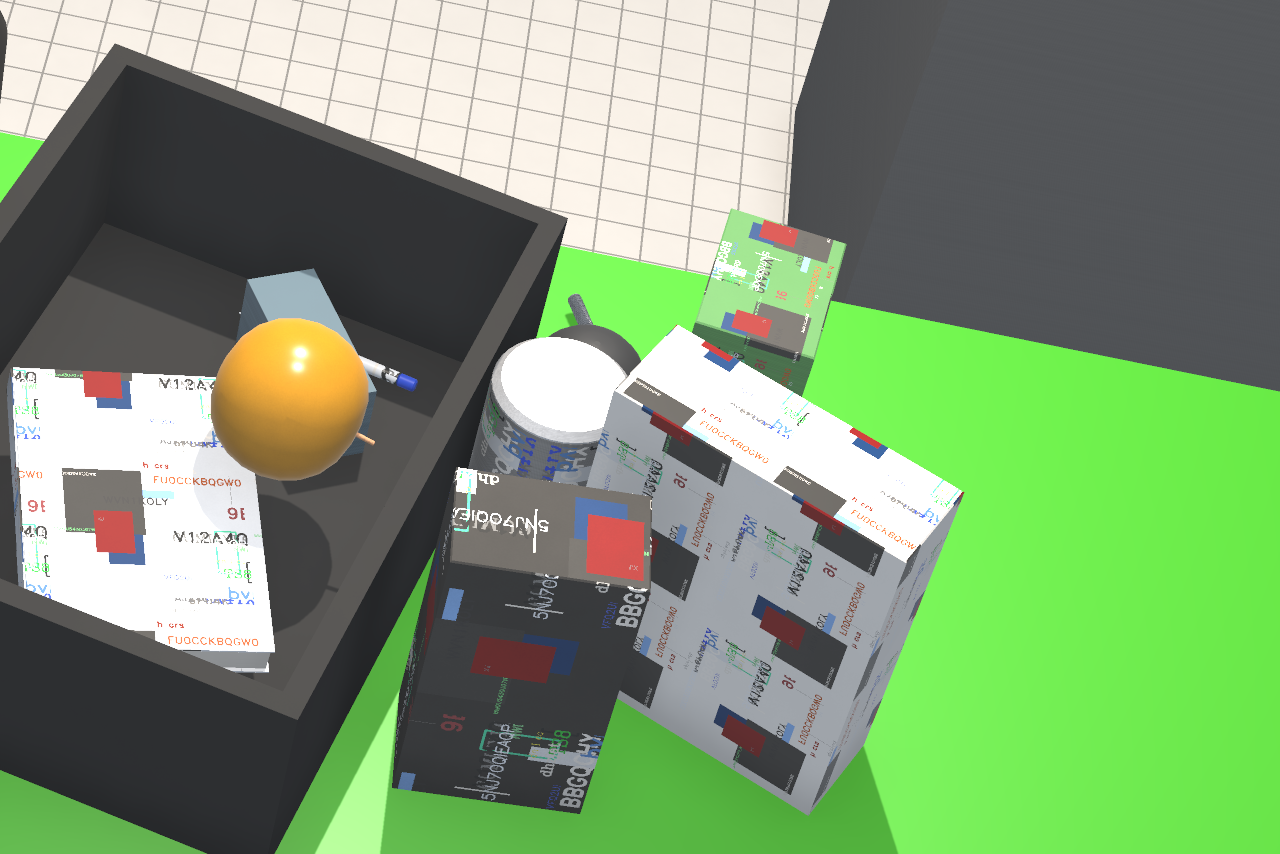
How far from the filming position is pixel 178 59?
3356mm

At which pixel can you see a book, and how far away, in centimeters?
[139,511], 186.8 centimeters

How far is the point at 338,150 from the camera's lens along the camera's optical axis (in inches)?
77.77

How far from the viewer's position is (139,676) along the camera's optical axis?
5.645ft

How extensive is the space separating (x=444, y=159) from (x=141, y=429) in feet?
4.78

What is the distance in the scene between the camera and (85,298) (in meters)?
2.02

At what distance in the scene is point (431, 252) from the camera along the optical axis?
2.00 metres

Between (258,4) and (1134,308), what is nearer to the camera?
(1134,308)

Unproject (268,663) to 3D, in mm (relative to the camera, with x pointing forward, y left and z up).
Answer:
(1876, 186, -118)

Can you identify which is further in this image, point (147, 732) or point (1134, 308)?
point (1134, 308)

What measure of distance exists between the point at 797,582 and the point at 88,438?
1.225 ft

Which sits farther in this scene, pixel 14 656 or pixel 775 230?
pixel 775 230

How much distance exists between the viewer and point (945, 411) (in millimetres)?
2105

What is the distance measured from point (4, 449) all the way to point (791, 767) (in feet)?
1.44

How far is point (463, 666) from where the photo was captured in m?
1.77

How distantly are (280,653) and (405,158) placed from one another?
279mm

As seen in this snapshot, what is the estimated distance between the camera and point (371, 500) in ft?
6.45

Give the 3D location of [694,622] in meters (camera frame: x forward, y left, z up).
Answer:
(1.847, -0.027, -0.096)
